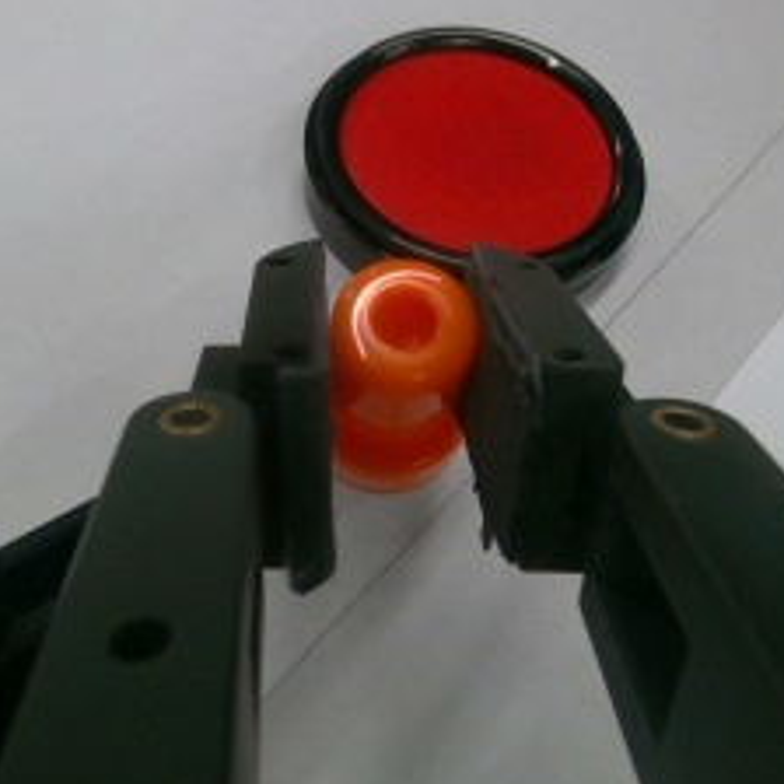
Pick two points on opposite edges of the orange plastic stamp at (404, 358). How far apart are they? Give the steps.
Actual size ≈ 3.2 cm
Edge pixels: (404, 260), (404, 488)
Apparent size = 488 − 260 = 228 px
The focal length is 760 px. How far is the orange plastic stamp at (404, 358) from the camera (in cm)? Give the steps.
Distance = focal length × actual size / apparent size = 760 × 3.2 / 228 = 10.7 cm
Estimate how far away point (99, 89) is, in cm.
16.6
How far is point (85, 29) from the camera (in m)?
0.174
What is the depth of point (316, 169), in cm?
14.5
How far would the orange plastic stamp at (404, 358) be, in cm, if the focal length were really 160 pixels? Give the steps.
Distance = focal length × actual size / apparent size = 160 × 3.2 / 228 = 2.2 cm
